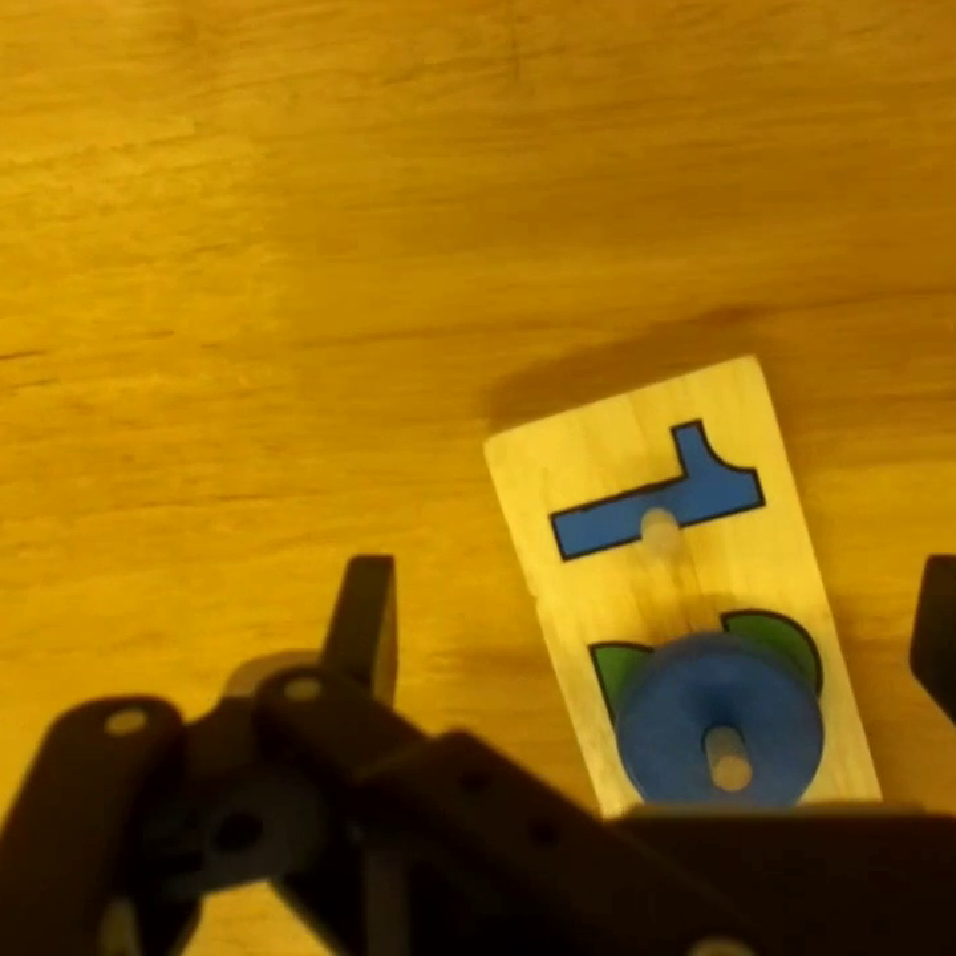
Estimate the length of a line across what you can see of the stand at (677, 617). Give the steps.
Physical size ≈ 5.5 cm
Endpoints: (549, 657), (821, 574)
Apparent size = √((821 - 549)² + (657 - 574)²) = 284 px
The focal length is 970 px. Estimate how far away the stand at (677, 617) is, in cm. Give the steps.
Depth = focal length × physical size / apparent size = 970 × 5.5 / 284 = 18.8 cm
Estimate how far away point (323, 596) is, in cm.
20.7
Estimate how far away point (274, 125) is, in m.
0.189
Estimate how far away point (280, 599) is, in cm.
20.8
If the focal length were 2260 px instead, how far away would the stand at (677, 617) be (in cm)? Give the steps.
Depth = focal length × physical size / apparent size = 2260 × 5.5 / 284 = 43.8 cm
